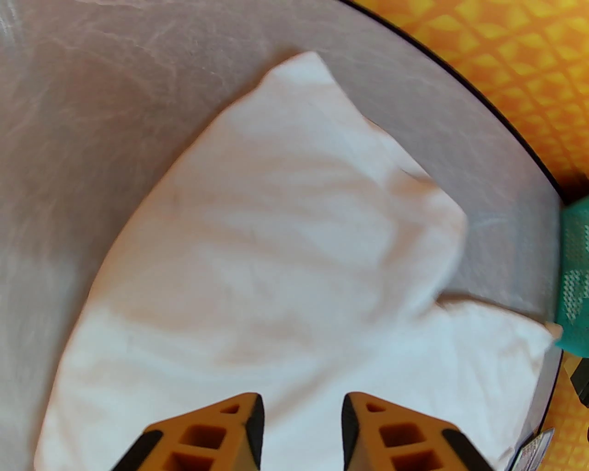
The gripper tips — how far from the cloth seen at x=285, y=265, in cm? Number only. 9.4
